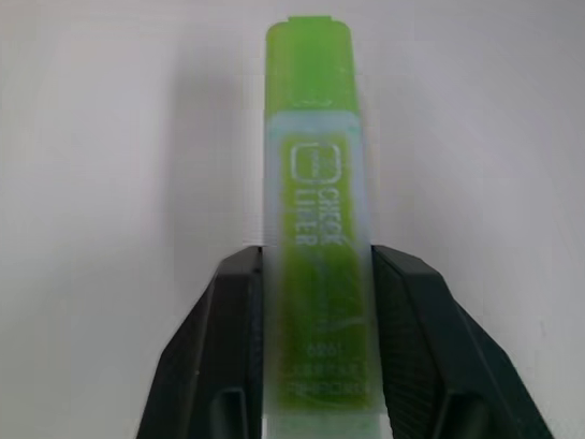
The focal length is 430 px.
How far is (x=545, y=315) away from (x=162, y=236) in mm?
122

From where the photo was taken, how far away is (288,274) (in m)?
0.082

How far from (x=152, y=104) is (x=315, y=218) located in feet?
0.313

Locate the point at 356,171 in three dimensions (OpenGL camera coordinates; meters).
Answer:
(0.014, 0.010, -0.091)

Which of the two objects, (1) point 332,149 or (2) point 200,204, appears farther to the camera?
(2) point 200,204

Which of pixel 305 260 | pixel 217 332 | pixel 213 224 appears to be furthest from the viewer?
pixel 213 224

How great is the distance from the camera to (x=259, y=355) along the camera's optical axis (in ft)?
0.233

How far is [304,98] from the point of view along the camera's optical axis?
96mm

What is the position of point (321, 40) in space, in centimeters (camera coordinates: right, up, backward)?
(0.7, 4.3, -10.3)

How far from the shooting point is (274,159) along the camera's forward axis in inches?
3.58

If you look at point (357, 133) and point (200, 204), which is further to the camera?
point (200, 204)

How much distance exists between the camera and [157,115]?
15.0cm

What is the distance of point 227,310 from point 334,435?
0.034 meters

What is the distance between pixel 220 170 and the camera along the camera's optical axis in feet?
0.476

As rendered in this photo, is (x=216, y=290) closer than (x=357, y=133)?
Yes

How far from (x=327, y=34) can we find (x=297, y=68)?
0.013 meters

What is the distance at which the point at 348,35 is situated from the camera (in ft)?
0.346

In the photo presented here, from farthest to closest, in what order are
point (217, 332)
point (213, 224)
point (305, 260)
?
point (213, 224)
point (305, 260)
point (217, 332)

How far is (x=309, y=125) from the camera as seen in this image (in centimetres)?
9.4

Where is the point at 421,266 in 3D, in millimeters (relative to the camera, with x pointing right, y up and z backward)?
(23, -8, -76)

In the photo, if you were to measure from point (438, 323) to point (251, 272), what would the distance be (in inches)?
1.23

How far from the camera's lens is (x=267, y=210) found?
8.8 centimetres

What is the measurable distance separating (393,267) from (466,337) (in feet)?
0.056
